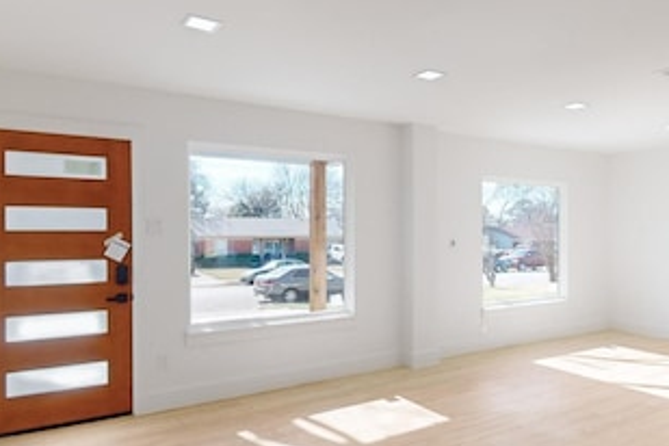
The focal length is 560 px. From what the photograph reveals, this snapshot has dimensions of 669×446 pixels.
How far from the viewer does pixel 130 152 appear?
16.2ft

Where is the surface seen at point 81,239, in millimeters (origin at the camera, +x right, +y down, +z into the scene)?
(-1821, 129, 4801)

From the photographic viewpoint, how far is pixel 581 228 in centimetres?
722

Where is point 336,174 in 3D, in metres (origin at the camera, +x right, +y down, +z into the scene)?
(0.09, -0.50, 5.90)

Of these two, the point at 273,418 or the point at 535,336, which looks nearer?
the point at 273,418

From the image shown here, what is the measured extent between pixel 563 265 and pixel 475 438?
4.13 m

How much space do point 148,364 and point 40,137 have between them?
189 cm

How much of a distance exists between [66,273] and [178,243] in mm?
794

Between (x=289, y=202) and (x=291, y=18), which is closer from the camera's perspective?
(x=291, y=18)

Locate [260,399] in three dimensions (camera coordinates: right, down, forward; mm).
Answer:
(-558, 1517, 5036)

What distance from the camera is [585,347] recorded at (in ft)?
20.7

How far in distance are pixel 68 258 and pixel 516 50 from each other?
3613mm

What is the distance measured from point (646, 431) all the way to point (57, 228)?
457 centimetres

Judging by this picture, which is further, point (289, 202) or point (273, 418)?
point (289, 202)

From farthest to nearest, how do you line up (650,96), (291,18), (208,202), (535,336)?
1. (535,336)
2. (208,202)
3. (650,96)
4. (291,18)

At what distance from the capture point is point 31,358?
4.61 m

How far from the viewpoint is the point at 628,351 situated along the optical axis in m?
5.98

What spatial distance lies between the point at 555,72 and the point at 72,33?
3027 millimetres

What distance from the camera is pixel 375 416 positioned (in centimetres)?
436

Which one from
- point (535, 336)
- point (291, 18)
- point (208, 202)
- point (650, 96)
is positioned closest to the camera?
point (291, 18)

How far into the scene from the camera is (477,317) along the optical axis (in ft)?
21.1

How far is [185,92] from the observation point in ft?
16.3

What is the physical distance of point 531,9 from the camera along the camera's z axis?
2740mm
